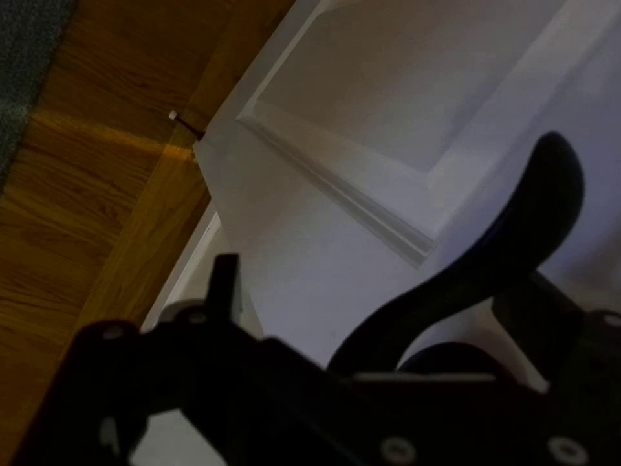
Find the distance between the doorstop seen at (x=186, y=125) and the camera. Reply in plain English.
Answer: About 38.3 inches from the camera.
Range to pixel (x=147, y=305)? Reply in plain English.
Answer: Estimated at 43.8 inches.
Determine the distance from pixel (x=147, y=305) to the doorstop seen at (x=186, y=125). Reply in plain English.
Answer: Roughly 17.3 inches in a straight line.
